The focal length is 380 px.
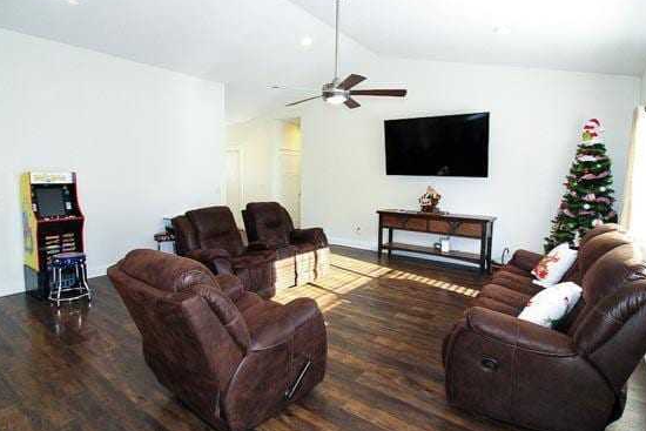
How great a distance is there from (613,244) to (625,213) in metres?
1.34

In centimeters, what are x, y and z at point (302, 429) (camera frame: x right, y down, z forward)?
(-12, 125, 222)

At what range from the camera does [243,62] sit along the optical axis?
5.88m

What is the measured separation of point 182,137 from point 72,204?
203 cm

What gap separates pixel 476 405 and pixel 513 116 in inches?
183

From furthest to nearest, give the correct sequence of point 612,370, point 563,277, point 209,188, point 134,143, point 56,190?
point 209,188
point 134,143
point 56,190
point 563,277
point 612,370

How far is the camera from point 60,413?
229 centimetres

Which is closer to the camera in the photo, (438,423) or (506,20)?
(438,423)

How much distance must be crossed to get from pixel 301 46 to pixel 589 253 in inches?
181

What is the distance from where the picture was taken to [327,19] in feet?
16.1

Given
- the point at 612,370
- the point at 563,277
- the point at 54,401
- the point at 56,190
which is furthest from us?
the point at 56,190

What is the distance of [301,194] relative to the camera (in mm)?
8315

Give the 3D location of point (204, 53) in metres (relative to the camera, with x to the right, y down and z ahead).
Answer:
(-1.67, -2.28, 5.36)

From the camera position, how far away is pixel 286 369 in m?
2.27

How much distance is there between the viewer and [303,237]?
17.8 feet

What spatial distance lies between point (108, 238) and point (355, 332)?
374cm

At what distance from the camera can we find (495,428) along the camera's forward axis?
226cm

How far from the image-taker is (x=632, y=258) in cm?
227

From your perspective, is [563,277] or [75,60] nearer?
[563,277]

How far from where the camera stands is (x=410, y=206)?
6.77m

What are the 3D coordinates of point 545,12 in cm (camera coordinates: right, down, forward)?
(191, -174, 334)

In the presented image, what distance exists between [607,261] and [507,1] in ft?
7.52

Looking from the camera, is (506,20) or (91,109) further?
(91,109)
